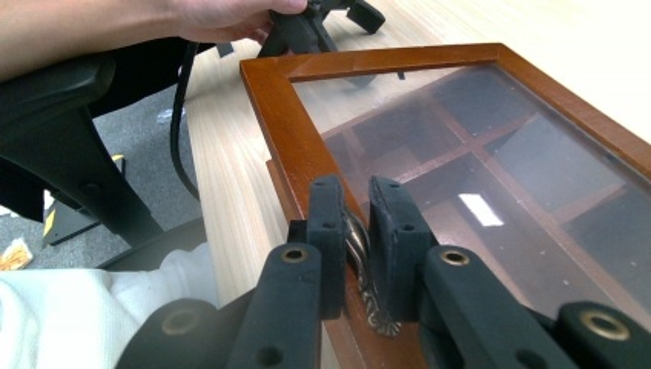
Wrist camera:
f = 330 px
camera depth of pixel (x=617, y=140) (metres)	0.216
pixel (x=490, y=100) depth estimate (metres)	0.244
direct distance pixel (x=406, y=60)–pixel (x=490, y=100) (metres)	0.071
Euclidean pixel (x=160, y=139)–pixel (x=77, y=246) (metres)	0.549
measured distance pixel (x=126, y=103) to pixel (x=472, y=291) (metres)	1.639
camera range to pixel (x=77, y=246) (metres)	1.261
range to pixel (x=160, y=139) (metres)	1.521
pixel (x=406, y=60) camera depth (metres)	0.264
